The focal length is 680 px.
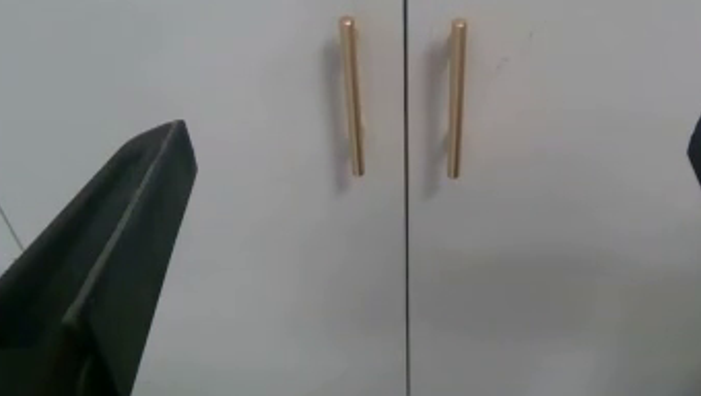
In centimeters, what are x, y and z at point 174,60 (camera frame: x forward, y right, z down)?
(52.2, -13.7, -10.6)

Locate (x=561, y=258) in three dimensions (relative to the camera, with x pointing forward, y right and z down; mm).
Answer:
(642, 207, 60)

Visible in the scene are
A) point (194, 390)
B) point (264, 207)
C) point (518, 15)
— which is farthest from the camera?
point (194, 390)

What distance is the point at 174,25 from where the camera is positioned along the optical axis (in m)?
0.501

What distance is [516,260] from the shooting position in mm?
650

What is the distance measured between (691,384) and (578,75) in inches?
18.93

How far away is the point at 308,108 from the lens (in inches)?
21.37

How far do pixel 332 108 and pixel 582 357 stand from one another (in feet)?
1.431

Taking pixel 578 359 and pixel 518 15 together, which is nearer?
pixel 518 15

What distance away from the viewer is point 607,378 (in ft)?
2.548

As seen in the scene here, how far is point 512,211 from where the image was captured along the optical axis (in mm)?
605

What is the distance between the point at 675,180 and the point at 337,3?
0.331 metres

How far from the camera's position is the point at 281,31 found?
497mm

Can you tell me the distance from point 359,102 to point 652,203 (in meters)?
0.288

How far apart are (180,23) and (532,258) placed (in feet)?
1.274

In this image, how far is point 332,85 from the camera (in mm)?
527

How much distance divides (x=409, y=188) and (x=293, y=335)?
0.256 meters

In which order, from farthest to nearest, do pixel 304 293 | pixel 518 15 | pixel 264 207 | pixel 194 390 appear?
pixel 194 390 > pixel 304 293 > pixel 264 207 > pixel 518 15

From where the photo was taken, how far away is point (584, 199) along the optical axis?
1.929 feet

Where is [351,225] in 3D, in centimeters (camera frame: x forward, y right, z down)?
(63.2, 0.1, 2.7)

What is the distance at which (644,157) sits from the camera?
1.802 feet

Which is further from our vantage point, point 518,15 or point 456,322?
point 456,322
